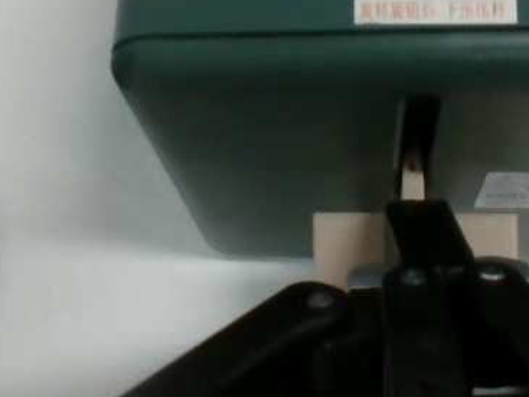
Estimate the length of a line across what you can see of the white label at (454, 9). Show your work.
Real span ≈ 3.0 cm
Edge pixels: (353, 9), (516, 9)
Span in pixels = 516 − 353 = 163 px
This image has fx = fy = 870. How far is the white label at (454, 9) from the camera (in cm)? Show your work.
Distance from the camera = focal length × real span ÷ span in pixels = 870 × 3.0 ÷ 163 = 16.0 cm
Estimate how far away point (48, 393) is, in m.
0.300
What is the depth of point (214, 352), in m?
0.129
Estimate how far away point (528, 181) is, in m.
0.217
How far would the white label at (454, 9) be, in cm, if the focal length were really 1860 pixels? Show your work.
Distance from the camera = focal length × real span ÷ span in pixels = 1860 × 3.0 ÷ 163 = 34.2 cm
